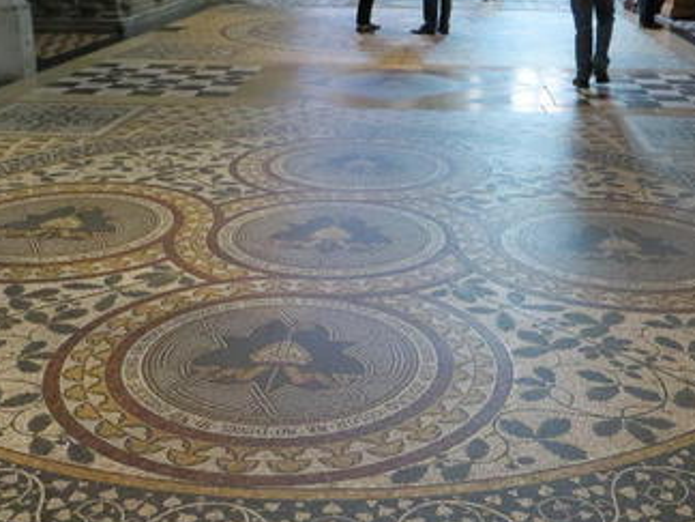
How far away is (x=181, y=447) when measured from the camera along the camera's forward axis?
235cm

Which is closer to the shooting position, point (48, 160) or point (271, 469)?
point (271, 469)

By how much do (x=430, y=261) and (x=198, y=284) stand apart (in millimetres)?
848

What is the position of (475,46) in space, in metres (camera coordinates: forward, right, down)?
(9.42, 1.24, -2.09)

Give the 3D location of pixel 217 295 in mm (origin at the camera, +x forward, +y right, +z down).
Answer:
(3240, -428, 112)

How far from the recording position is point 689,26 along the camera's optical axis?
11.3m

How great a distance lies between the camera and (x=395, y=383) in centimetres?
266

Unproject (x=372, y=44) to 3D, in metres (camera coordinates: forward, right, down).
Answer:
(9.50, 0.24, -2.12)

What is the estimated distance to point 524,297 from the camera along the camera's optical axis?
3252mm

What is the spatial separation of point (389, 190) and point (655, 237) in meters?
1.23

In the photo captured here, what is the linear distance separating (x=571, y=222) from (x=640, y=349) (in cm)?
123

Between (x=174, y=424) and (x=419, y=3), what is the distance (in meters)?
12.2

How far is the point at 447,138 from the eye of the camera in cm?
557

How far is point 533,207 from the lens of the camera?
426 cm

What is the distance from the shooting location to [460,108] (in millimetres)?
6436

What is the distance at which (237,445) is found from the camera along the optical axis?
7.75ft

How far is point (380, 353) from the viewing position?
2833 millimetres

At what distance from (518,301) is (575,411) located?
73 cm

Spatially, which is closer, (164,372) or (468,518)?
(468,518)

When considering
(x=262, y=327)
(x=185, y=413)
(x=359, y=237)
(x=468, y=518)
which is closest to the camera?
(x=468, y=518)

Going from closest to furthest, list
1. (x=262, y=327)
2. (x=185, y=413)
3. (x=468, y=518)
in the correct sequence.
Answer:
(x=468, y=518) → (x=185, y=413) → (x=262, y=327)

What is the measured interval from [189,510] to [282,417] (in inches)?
16.7
